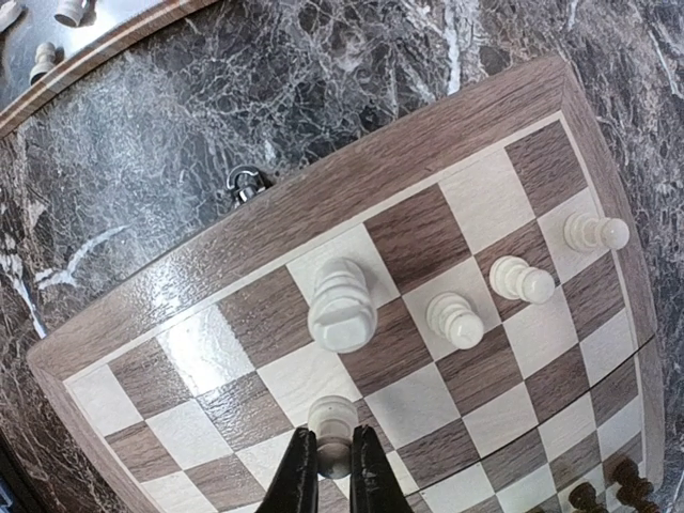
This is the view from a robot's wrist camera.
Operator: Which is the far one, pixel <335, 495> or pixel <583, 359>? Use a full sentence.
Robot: In terms of distance to the camera, between pixel <335, 495> and pixel <583, 359> the larger belongs to pixel <583, 359>.
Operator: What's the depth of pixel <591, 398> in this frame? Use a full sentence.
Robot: From the viewpoint of this photo, pixel <591, 398> is 13.6 cm away.
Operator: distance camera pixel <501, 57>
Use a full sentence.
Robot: From the viewpoint of this photo, pixel <501, 57> is 14.2 cm away.
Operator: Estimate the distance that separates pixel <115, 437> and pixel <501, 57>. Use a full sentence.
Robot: Pixel <501, 57> lies at a distance from pixel <115, 437> of about 25.5 cm.
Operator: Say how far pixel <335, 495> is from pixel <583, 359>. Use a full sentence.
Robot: The direct distance between pixel <335, 495> and pixel <583, 359> works out to 13.2 cm.
